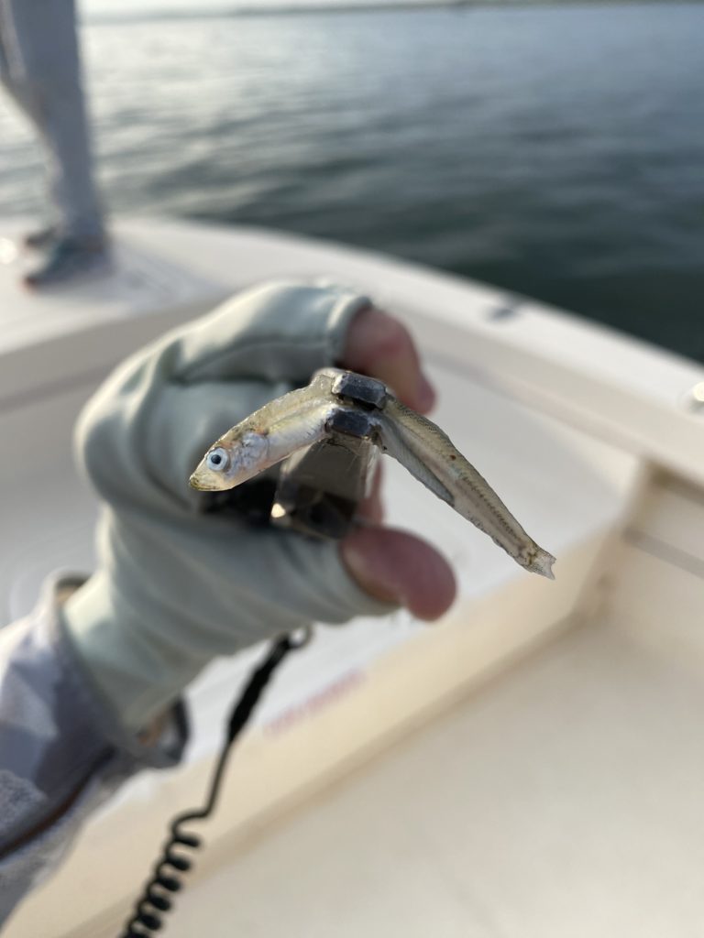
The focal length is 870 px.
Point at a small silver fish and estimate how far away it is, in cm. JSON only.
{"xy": [390, 436], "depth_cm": 16.8}
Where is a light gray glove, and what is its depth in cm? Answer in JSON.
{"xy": [160, 524], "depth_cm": 27.3}
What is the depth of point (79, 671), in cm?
27.6
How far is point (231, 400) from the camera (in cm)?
25.0
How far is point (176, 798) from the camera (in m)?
0.394
